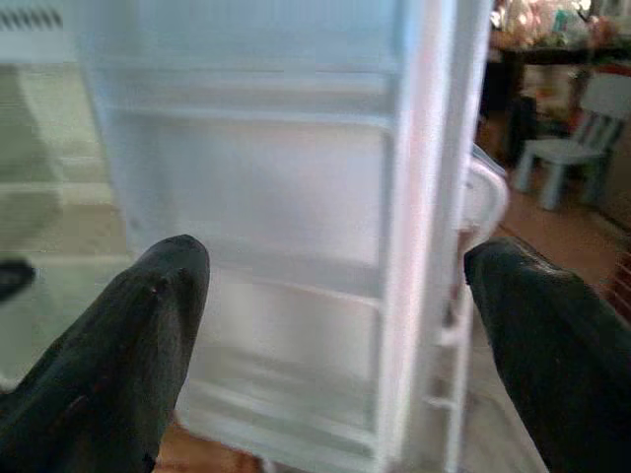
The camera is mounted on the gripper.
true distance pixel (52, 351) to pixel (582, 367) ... 3 inches
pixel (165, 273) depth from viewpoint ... 3 inches
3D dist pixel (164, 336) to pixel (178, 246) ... 1 inch
